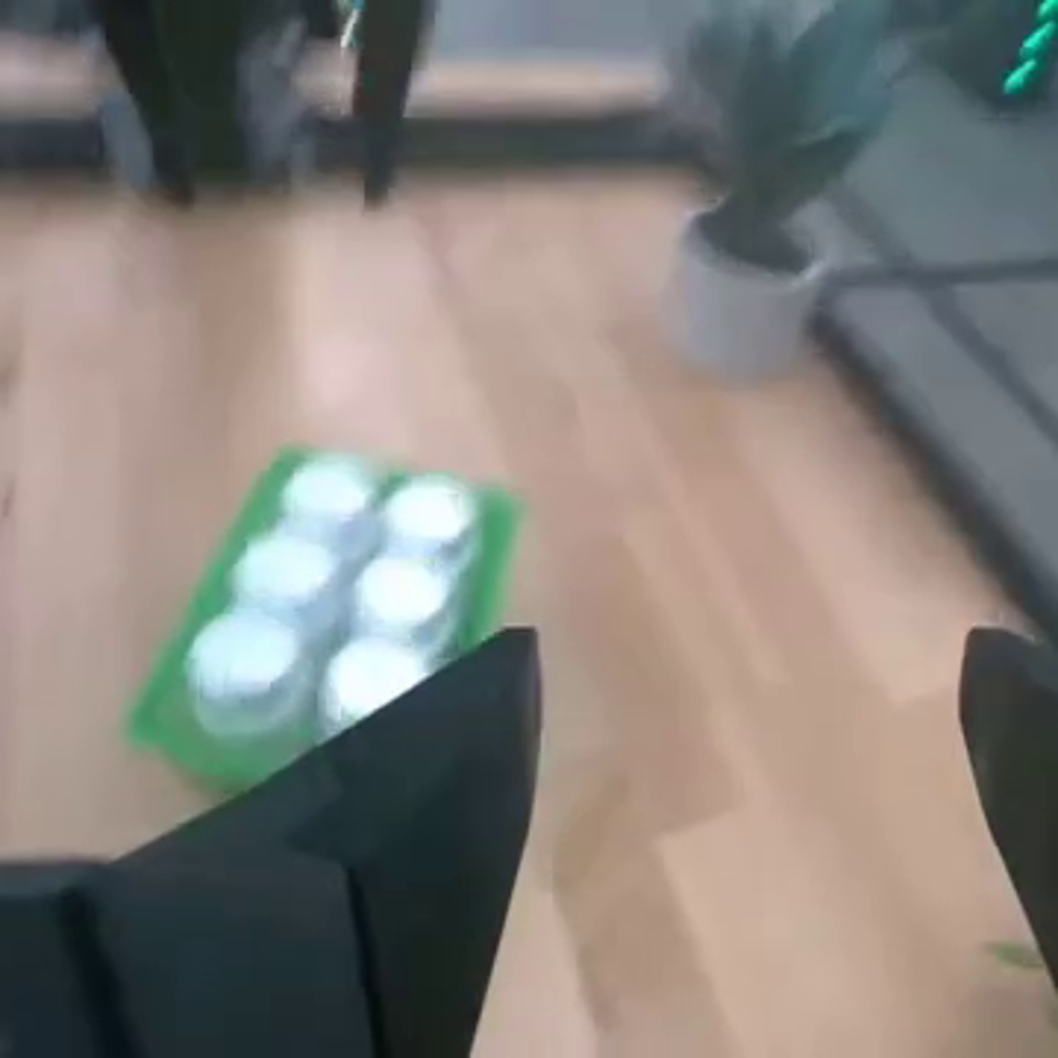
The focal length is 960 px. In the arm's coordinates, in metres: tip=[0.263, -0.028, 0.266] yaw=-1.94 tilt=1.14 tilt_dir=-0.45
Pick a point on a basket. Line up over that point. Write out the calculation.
Basket: pixel (171, 706)
Going straight down, the gripper lands: below the image
Error right in the image ≈ -0.141 m
Error up in the image ≈ 0.128 m
Image right, in the arm's axes = (cos(yaw), sin(yaw)) = (cos(-1.94), sin(-1.94)) = (-0.361, -0.933)
Image up, in the arm's axes = (-sin(yaw), cos(yaw)) = (0.933, -0.361)
Move = error right × image right + error up × image up = -0.141 × (-0.361, -0.933) + 0.128 × (0.933, -0.361) = (0.170, 0.085) m
Goal = tip + move = (0.263, -0.028) + (0.170, 0.085) = (0.433, 0.057) m
Length of the move = √(0.170² + 0.085²) = 0.190 m
Lined up to begin with (within 0.02 m)? 0.190 ≥ 0.02, so no
